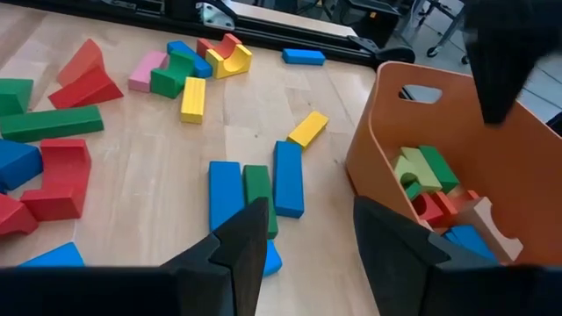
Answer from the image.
Q1. To make the green block @ (32,126)'s bounding box enclose the yellow block @ (194,91) as well, do you extend it on the left or right side?
A1. right

Q2. To set a cup at the far right of the pair in the image, next to which object should it go, the yellow block @ (194,91) or the green block @ (32,126)?
A2. the yellow block

Q3. If the image were displayed upside down on a monitor, which of the pink block @ (154,60) or the green block @ (32,126) would a viewer see further up the screen?
A3. the green block

